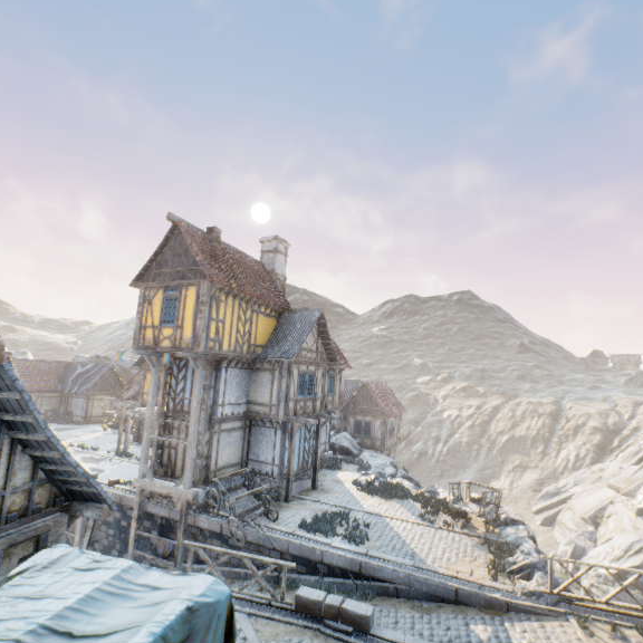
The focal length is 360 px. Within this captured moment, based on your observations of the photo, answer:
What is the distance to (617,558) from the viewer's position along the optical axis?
25296mm

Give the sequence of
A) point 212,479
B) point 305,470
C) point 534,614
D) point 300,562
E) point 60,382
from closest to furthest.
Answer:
point 534,614, point 300,562, point 212,479, point 305,470, point 60,382

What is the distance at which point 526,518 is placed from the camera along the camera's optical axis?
125 feet

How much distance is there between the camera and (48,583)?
5.03m

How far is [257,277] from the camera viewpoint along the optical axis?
2030 cm

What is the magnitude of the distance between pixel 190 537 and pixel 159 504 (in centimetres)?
212

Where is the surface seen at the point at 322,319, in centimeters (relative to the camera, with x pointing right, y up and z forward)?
(4, 5, 2023)

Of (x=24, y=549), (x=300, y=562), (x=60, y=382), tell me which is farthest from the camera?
(x=60, y=382)

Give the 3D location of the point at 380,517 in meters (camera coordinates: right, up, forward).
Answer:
(2.70, -9.06, 16.04)

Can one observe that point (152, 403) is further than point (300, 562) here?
Yes

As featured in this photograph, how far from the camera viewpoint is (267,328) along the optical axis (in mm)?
19502

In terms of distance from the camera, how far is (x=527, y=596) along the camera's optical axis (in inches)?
402

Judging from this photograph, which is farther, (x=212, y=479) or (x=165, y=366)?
(x=165, y=366)

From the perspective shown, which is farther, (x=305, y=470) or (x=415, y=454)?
(x=415, y=454)

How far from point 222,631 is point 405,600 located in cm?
886

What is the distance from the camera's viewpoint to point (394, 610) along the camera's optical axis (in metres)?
10.7

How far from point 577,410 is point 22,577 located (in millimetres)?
70375

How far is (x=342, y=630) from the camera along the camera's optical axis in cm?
853

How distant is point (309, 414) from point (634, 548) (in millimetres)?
27710

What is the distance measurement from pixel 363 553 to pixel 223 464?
7.89m

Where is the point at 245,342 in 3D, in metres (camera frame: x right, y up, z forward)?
(-3.75, -1.05, 17.69)

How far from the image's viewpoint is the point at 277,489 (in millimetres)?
17427

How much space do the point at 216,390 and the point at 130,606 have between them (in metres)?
12.1
